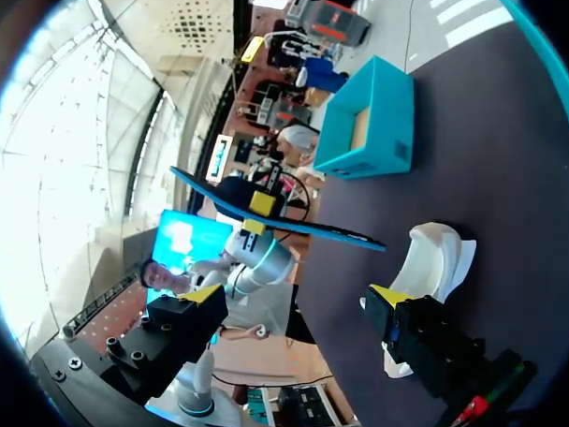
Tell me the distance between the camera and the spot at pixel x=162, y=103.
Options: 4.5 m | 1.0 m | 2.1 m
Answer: 4.5 m
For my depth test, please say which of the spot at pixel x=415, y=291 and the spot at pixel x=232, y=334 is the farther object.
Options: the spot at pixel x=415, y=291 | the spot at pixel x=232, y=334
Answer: the spot at pixel x=232, y=334
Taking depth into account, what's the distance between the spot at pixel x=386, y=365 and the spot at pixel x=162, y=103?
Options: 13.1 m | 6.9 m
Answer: 6.9 m
